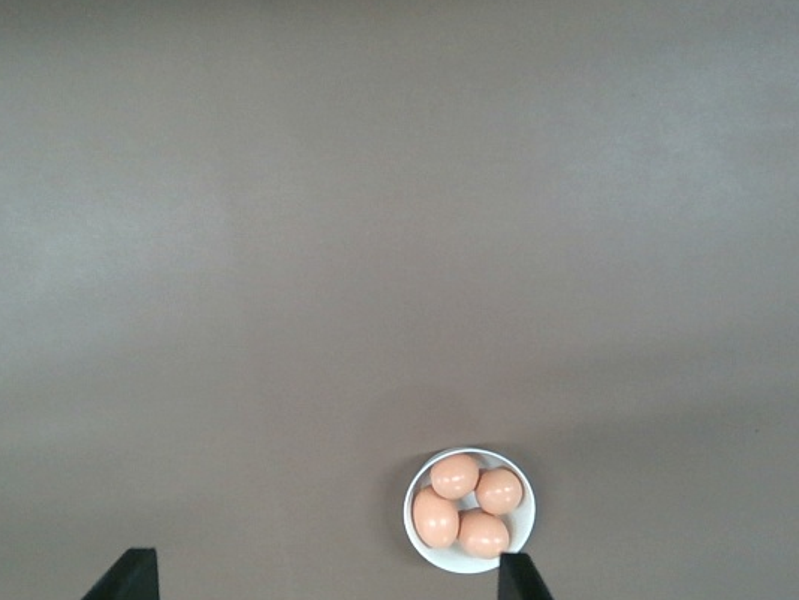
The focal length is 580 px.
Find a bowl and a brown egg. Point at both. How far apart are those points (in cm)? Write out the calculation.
Bowl: pixel (452, 560), depth ~ 52.9 cm
Brown egg: pixel (482, 537), depth ~ 51.5 cm
Offset in the image plane ~ 3.5 cm
Depth offset = 52.9 - 51.5 = 1.4 cm
Total distance = sqrt(offset in the image plane**2 + depth offset**2) = sqrt(3.5**2 + 1.4**2) = 3.8 cm
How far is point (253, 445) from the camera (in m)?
0.56
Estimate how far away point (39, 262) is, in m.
0.53
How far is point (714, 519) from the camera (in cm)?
56.2
